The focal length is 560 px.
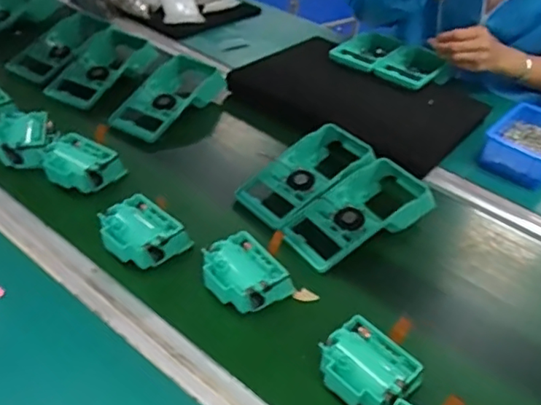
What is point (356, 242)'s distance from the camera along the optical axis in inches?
24.87

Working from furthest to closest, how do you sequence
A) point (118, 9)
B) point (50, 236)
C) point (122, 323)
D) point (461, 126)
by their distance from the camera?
1. point (118, 9)
2. point (461, 126)
3. point (50, 236)
4. point (122, 323)

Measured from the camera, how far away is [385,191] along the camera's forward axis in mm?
743

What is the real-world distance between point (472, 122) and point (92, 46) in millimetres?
656

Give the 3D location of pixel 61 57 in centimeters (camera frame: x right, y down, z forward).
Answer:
(-36.1, -25.2, 97.6)

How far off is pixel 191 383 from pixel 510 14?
0.868 metres

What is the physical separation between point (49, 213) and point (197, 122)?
29.3 cm

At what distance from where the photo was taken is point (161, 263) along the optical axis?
601 millimetres

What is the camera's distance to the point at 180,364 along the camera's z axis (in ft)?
1.662

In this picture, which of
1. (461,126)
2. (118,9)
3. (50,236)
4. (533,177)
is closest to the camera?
(50,236)

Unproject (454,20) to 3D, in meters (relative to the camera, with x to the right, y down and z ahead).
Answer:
(0.331, -0.328, 1.014)

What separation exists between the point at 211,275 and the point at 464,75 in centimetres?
76.1

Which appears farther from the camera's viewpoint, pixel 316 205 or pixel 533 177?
pixel 533 177

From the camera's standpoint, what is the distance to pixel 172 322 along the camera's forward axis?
0.563 metres

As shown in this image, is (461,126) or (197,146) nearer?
(197,146)

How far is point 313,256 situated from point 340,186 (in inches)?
4.46

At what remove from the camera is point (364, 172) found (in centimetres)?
71.6

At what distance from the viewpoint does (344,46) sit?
39.30 inches

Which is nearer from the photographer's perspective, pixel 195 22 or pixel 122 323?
pixel 122 323

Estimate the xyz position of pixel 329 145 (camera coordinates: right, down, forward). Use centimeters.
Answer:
(8.3, -8.1, 79.8)

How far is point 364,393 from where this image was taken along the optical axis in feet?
1.525

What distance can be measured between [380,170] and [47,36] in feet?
2.140

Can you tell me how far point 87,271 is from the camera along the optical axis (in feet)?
1.906
